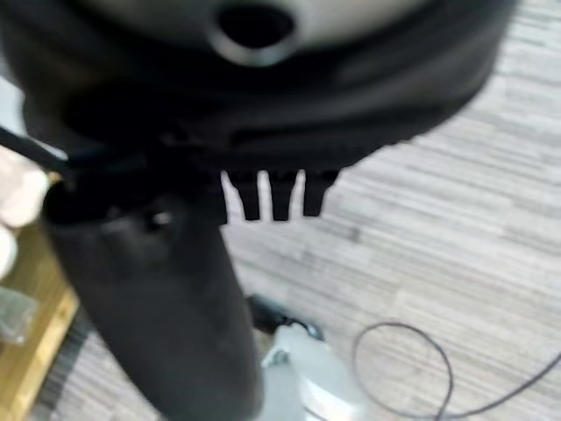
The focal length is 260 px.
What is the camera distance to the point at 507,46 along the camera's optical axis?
57.4 cm

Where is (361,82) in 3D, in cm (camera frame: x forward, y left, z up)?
(6.4, -2.0, 3.3)

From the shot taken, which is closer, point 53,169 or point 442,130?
point 53,169

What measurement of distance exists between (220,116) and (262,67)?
1.6 centimetres

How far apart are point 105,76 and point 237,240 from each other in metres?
0.559

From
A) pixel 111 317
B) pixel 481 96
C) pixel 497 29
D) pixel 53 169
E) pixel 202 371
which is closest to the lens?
pixel 497 29

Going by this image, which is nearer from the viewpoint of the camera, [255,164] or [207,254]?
[255,164]

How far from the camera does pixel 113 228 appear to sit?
3.12 inches

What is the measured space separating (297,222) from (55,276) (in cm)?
50.4

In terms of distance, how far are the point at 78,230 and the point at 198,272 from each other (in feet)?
0.173

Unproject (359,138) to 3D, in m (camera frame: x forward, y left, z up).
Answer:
(0.083, -0.025, 0.026)

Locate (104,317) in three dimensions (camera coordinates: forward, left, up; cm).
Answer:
(10.3, 6.8, -3.8)

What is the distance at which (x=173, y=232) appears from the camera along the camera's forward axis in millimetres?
89

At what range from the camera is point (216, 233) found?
4.58 inches

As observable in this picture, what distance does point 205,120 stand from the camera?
0.069 meters

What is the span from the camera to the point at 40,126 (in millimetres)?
72

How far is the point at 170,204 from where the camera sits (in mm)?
86

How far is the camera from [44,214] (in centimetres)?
8.2

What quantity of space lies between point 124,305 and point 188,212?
0.048m

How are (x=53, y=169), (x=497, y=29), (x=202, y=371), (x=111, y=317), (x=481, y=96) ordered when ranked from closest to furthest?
1. (x=497, y=29)
2. (x=111, y=317)
3. (x=202, y=371)
4. (x=53, y=169)
5. (x=481, y=96)

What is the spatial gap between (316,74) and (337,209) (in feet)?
1.779

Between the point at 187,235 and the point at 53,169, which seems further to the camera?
the point at 53,169

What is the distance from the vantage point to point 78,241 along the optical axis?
0.077 metres
